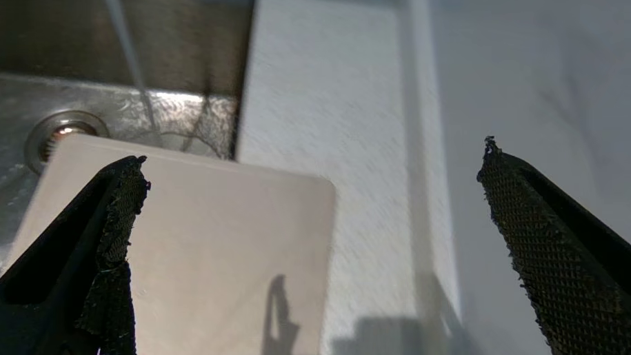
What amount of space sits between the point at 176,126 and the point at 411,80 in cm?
35.9

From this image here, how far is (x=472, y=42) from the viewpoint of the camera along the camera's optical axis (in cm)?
37.9

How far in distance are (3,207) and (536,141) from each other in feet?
2.037

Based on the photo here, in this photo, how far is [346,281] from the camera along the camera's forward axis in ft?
1.246

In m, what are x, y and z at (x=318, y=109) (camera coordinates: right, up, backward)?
(0.001, 0.071, -0.466)

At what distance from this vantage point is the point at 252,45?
1.620 feet

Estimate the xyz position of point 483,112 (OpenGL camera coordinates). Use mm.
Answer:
(125, 49, -345)

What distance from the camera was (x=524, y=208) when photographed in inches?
4.10

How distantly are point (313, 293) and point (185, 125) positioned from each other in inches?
15.59

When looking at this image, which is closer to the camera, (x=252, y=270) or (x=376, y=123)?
(x=252, y=270)

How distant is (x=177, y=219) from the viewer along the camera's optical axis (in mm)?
362

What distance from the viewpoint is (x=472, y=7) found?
38.7 cm

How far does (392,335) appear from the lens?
0.365m

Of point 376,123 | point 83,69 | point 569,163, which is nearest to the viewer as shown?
point 569,163

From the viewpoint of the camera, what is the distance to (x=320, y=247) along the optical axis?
380 millimetres

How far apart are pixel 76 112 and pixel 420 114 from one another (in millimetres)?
503

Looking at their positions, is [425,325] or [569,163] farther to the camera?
[425,325]

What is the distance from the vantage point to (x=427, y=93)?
1.458ft

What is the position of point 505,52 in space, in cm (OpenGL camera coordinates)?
(13.4, 8.9, -32.7)

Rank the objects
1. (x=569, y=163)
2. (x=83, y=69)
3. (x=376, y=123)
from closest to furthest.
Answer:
(x=569, y=163) → (x=376, y=123) → (x=83, y=69)

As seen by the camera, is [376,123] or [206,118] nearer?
[376,123]

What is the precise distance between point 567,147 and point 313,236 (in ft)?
0.667

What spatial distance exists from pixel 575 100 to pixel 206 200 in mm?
273
